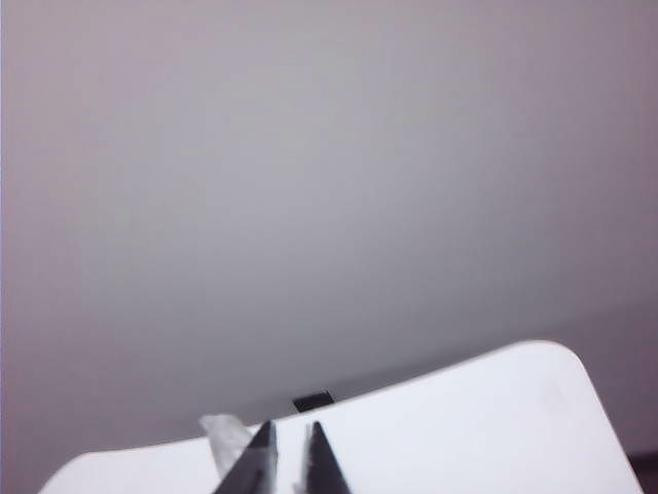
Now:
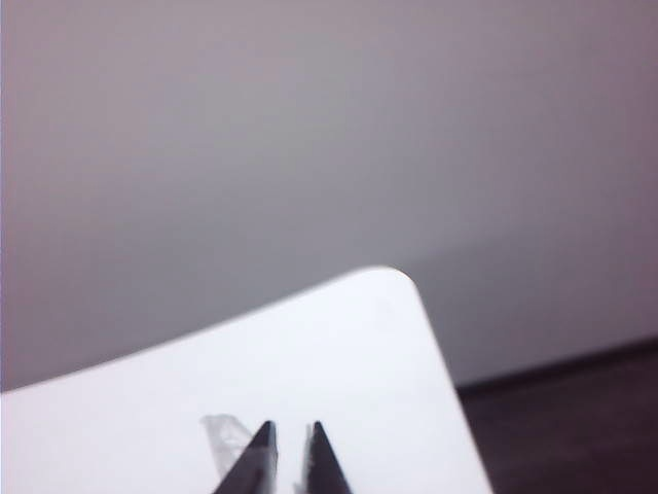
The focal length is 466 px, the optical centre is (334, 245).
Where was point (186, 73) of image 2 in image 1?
[340, 153]
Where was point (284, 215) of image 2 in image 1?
[427, 275]
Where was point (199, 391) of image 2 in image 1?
[366, 459]
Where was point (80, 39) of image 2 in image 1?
[255, 133]
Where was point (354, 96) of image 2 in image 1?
[499, 160]
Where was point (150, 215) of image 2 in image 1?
[306, 276]
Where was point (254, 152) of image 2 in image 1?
[399, 218]
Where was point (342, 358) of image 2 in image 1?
[508, 441]
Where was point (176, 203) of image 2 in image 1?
[328, 265]
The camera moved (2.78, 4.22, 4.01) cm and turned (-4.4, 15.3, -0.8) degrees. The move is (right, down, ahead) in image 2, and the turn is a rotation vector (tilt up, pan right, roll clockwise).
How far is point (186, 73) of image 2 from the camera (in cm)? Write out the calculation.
Match in image 1: (340, 153)
Lens distortion: small
With the camera's turn undone = (340, 153) rotated by (4.4, -15.3, 0.8) degrees = (213, 110)
Parallax in y = 110 − 73 = 37 px
Pixels from centre = 110 − 245 = -135 px
Depth = (focal length × move down − pixels from centre × move ahead) ÷ parallax = (466 × 4.22 − (-135) × 4.01) ÷ 37 = (1966.52 − (-541.35)) ÷ 37 = 2507.87 ÷ 37 = 67.8 cm
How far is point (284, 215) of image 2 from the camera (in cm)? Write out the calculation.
Match in image 1: (427, 275)
Lens distortion: small
With the camera's turn undone = (427, 275) rotated by (4.4, -15.3, 0.8) degrees = (301, 239)
Parallax in y = 239 − 215 = 24 px
Pixels from centre = 239 − 245 = -6 px
Depth = (focal length × move down − pixels from centre × move ahead) ÷ parallax = (466 × 4.22 − (-6) × 4.01) ÷ 24 = (1966.52 − (-24.06)) ÷ 24 = 1990.58 ÷ 24 = 82.9 cm
